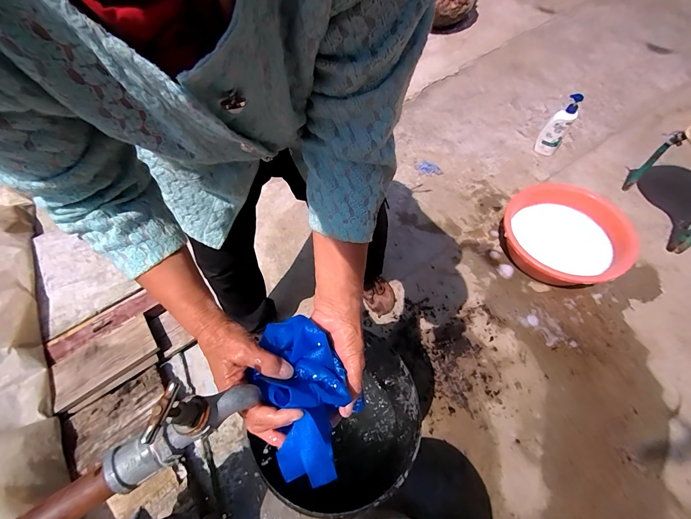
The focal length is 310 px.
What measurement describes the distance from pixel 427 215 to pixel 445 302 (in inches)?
14.30

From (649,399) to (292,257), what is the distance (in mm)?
1104

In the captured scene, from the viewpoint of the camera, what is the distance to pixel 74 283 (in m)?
1.014

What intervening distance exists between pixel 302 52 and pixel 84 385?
1039mm

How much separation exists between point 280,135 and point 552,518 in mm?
984

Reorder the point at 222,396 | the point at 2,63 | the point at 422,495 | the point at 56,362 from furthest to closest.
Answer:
the point at 56,362 → the point at 422,495 → the point at 222,396 → the point at 2,63

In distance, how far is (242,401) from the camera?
26.7cm

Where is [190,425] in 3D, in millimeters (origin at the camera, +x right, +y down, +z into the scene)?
(-118, 127, 238)

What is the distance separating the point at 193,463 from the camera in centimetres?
76.4

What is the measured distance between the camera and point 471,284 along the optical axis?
1034 mm

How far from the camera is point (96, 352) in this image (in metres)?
0.884

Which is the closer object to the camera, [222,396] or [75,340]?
[222,396]

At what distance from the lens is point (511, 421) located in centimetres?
82.7

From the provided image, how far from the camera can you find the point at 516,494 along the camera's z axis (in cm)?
74.2

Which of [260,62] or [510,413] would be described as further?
[510,413]

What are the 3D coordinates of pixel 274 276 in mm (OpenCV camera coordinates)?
(-251, 60, 1100)

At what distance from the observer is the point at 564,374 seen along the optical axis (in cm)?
87.5

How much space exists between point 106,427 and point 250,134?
894 mm

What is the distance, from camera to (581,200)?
1034 mm

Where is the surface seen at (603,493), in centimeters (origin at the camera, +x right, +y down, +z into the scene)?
(60.4, 54.8, 73.1)

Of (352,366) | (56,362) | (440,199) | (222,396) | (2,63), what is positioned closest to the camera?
(2,63)

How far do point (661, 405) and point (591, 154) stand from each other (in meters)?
0.930
